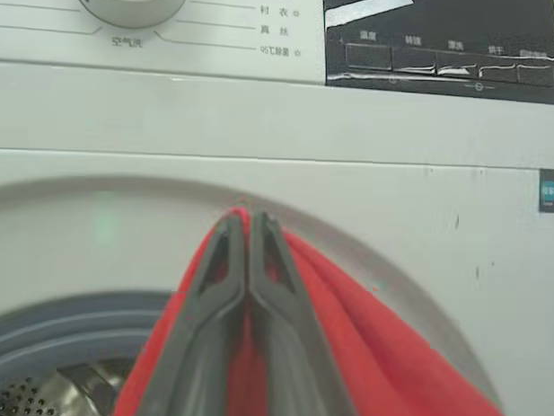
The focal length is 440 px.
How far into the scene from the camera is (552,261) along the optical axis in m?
0.27

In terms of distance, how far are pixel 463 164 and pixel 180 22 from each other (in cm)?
16.6

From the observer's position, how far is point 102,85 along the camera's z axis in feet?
0.65

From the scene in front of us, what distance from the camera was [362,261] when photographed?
0.814 feet

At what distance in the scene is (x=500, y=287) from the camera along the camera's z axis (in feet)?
0.85

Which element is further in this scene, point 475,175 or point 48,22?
point 475,175

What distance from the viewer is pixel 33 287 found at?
213mm

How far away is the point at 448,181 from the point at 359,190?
0.170 ft

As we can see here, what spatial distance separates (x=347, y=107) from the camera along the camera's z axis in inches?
9.00

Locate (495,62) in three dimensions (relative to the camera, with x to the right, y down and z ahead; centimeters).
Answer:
(12.1, -8.1, 24.9)

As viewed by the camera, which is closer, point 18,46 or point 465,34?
point 18,46

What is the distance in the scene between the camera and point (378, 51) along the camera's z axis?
233 millimetres

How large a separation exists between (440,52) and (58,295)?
236 mm

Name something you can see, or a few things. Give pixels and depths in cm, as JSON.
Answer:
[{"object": "black display", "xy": [445, 23], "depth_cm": 24.3}]

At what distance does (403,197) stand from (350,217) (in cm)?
3.2

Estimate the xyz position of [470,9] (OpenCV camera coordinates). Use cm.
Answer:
(10.7, -11.0, 24.7)

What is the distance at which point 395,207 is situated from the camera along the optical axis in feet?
0.78
